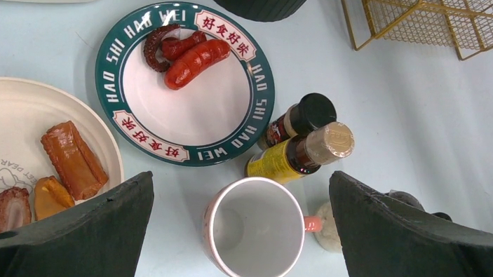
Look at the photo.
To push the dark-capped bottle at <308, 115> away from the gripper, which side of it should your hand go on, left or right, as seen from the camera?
left

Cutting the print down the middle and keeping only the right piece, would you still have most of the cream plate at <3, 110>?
no

